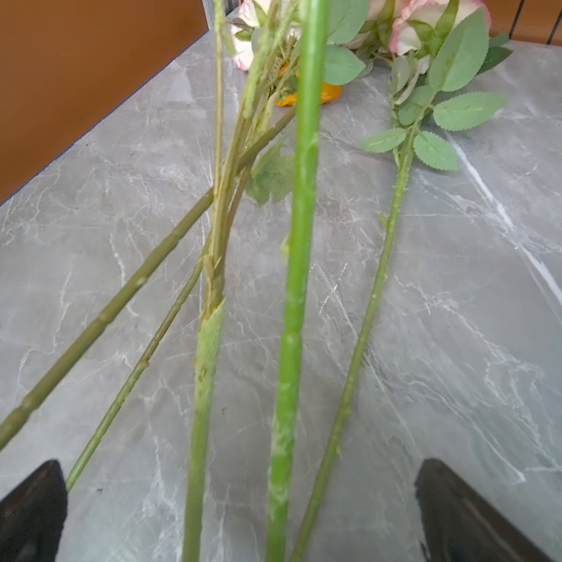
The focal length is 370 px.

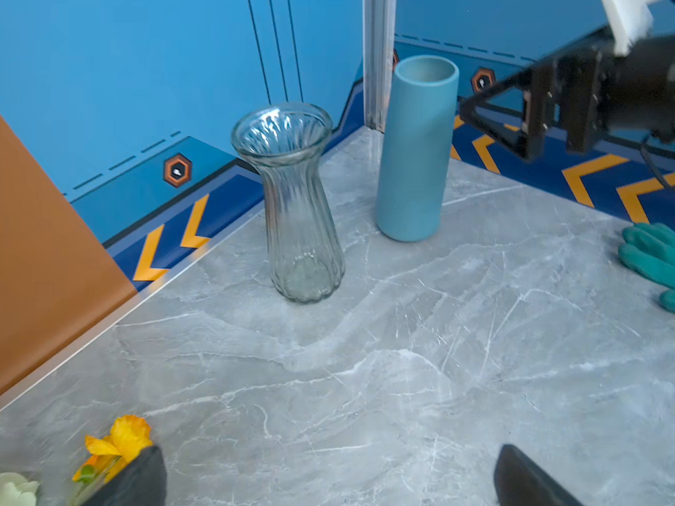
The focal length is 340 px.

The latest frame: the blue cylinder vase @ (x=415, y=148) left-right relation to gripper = right
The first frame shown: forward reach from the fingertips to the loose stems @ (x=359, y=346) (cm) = 11
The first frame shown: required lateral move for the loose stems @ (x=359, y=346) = right
